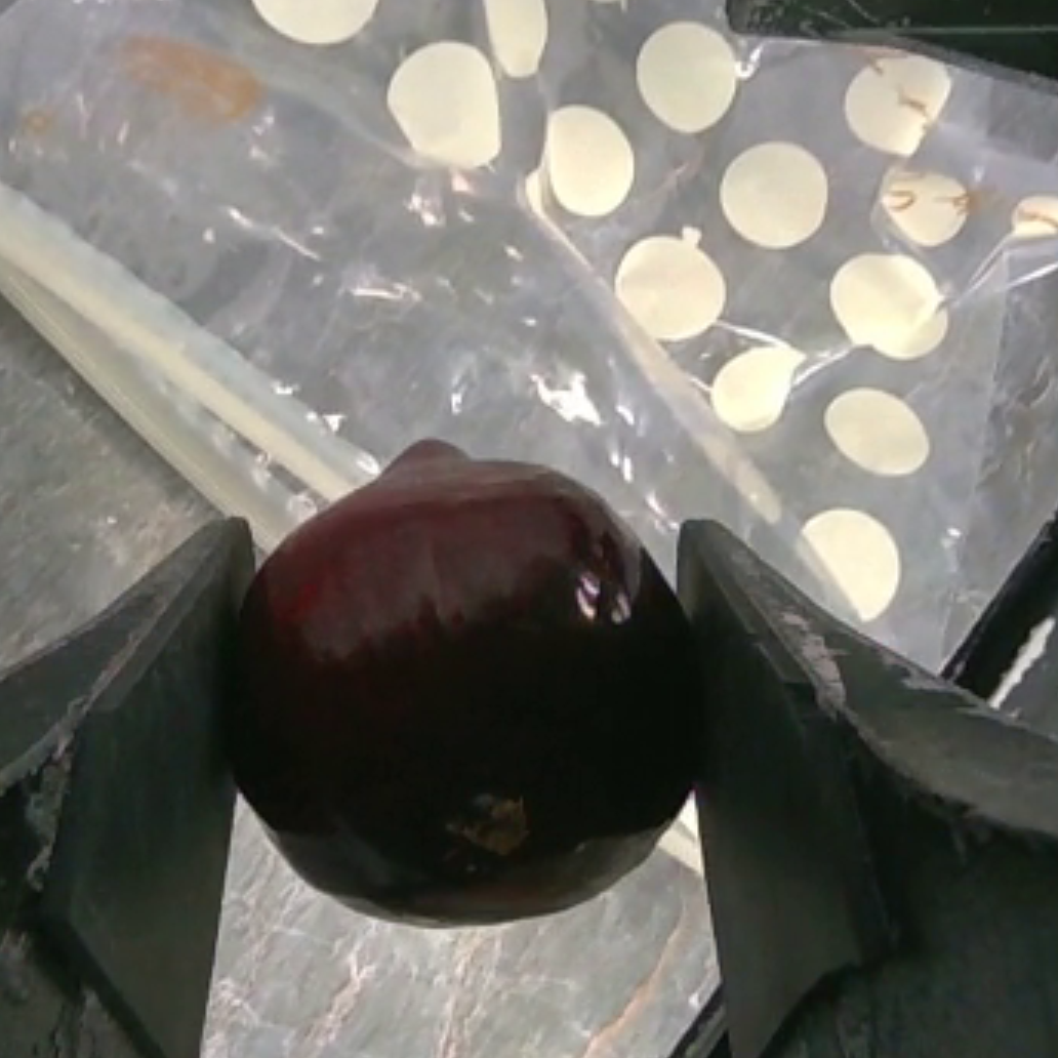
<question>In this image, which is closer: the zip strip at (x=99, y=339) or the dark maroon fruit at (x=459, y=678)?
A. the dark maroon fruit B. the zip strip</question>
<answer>A</answer>
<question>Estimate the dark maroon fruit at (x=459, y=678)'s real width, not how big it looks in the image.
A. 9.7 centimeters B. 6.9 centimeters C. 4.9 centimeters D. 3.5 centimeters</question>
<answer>C</answer>
